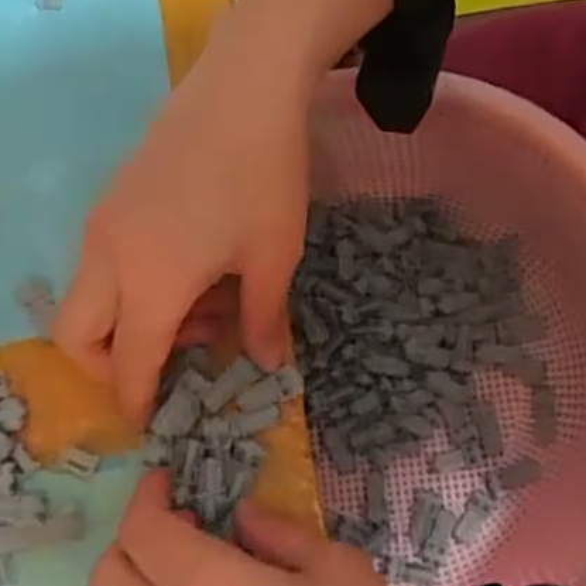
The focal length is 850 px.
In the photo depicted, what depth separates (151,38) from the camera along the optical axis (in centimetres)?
37.9

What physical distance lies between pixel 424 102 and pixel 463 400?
17.8 centimetres

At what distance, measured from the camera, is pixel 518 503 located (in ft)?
1.469

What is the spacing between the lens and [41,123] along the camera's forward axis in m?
0.377

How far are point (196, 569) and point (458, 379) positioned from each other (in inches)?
8.87

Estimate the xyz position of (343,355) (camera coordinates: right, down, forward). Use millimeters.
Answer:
(29, 33, 478)

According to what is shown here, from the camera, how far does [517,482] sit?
0.450 metres

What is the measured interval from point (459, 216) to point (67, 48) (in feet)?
0.756

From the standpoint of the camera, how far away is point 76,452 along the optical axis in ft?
1.175

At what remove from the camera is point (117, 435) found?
35.6 cm

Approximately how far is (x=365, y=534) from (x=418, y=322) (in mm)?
115

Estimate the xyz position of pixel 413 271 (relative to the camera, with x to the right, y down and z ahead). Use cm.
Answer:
(7.0, -1.4, 48.7)

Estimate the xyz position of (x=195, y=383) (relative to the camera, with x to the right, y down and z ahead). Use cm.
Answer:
(-3.8, 3.4, 34.7)

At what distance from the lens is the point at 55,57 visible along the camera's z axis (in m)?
0.382

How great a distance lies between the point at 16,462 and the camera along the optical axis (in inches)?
13.98

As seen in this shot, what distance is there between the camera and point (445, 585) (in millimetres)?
447
